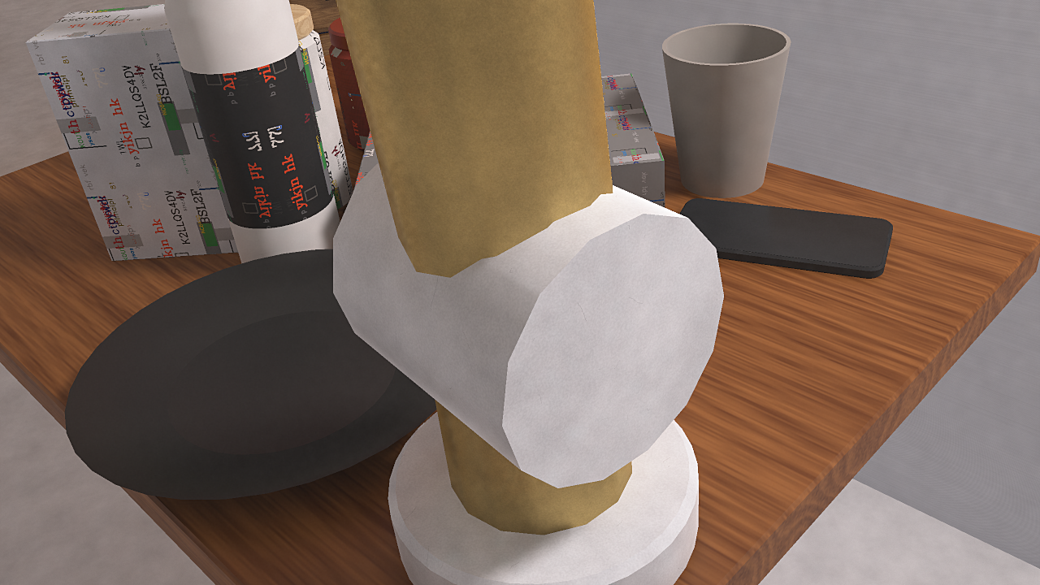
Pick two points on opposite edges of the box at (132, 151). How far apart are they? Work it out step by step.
Real size ≈ 17.9 cm
Edges: (91, 10), (164, 256)
Apparent size = √((164 - 91)² + (256 - 10)²) = 257 px
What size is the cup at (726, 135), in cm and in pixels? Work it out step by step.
Real size ≈ 13.1 cm
Edges: (726, 23), (726, 197)
Apparent size = 197 - 23 = 174 px
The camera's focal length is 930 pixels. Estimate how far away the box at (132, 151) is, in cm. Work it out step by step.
Depth = focal length · real size / apparent size = 930 · 17.9 / 257 = 64.8 cm
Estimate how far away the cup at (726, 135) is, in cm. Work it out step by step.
Depth = focal length · real size / apparent size = 930 · 13.1 / 174 = 70.0 cm
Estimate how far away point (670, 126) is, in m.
1.216
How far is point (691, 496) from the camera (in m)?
0.400
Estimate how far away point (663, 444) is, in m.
0.426
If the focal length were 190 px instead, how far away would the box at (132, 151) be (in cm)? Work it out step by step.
Depth = focal length · real size / apparent size = 190 · 17.9 / 257 = 13.2 cm
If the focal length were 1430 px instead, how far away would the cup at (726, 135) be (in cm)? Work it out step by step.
Depth = focal length · real size / apparent size = 1430 · 13.1 / 174 = 107.7 cm
